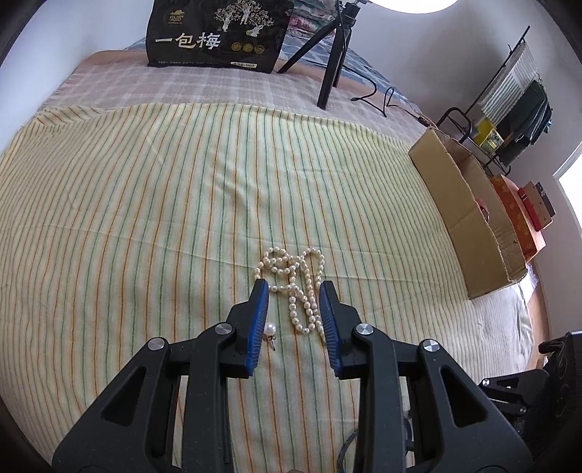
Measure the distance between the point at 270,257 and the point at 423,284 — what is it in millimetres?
154

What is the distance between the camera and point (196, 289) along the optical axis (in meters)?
0.125

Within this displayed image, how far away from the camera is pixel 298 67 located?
1.270ft

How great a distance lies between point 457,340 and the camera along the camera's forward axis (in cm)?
16.9

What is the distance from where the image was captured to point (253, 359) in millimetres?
69

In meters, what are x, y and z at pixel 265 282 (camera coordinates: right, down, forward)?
(-0.014, 0.027, 0.113)

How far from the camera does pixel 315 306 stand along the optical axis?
0.145 metres

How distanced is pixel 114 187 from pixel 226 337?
0.148 meters

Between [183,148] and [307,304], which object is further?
[183,148]

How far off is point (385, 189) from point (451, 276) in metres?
0.132

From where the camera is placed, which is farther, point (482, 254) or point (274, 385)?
point (482, 254)

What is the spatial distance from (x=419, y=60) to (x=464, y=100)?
0.766 m

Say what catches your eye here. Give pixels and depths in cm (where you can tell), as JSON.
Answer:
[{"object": "striped cloth", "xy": [163, 218], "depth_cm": 13.8}, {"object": "pearl necklace", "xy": [291, 291]}, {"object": "open cardboard box", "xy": [462, 203], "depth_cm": 22.4}, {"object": "black snack bag", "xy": [218, 36]}, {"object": "tripod", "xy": [335, 54], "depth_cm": 27.0}]

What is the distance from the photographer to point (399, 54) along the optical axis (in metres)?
1.191

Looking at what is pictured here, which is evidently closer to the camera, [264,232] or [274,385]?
[274,385]

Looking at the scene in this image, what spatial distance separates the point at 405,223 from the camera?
0.223 meters

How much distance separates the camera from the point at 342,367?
0.215 ft

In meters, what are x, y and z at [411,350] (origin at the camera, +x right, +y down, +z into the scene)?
(0.045, 0.045, 0.066)
